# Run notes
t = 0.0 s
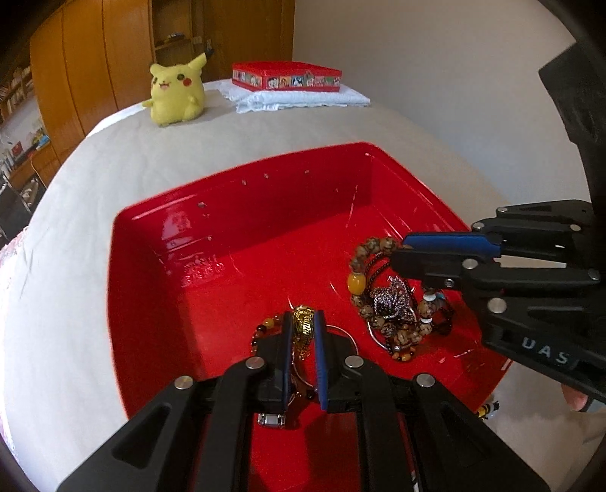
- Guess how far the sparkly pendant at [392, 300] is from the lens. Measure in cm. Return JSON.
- {"answer_cm": 17.2}
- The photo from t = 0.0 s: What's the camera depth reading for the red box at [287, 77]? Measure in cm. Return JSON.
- {"answer_cm": 42.7}
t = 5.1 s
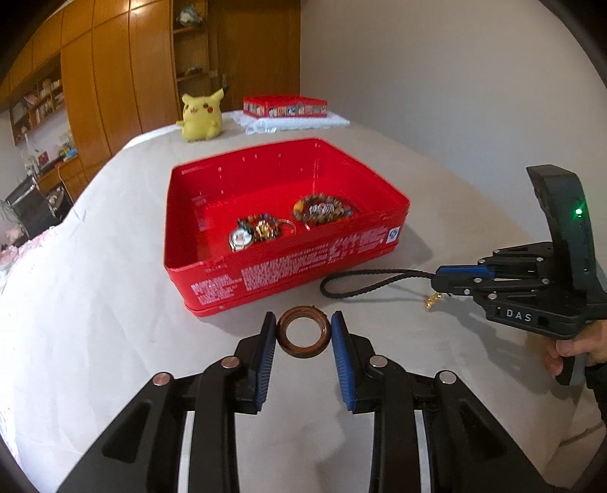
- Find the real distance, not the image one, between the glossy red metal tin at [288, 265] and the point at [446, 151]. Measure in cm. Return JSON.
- {"answer_cm": 117.6}
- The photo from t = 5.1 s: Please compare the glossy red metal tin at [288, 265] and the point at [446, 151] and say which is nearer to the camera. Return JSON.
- {"answer": "glossy red metal tin at [288, 265]"}
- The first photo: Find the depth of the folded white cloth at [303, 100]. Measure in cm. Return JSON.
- {"answer_cm": 44.0}
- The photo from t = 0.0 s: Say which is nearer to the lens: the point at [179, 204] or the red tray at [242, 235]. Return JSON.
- {"answer": "point at [179, 204]"}
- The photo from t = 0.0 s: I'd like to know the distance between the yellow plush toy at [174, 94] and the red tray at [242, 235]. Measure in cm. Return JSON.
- {"answer_cm": 37.4}
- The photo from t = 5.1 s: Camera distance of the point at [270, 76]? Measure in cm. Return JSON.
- {"answer_cm": 200.1}
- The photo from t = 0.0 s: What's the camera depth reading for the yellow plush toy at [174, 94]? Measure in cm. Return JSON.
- {"answer_cm": 32.2}
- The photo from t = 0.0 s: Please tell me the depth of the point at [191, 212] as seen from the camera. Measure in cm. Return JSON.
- {"answer_cm": 17.7}
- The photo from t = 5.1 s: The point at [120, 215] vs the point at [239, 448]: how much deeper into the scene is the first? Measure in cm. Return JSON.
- {"answer_cm": 19.8}
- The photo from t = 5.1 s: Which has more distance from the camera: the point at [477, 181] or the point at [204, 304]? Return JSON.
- {"answer": "point at [477, 181]"}
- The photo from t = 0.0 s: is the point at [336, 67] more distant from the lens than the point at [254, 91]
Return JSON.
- {"answer": true}
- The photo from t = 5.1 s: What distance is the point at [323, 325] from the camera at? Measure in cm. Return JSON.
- {"answer_cm": 11.6}
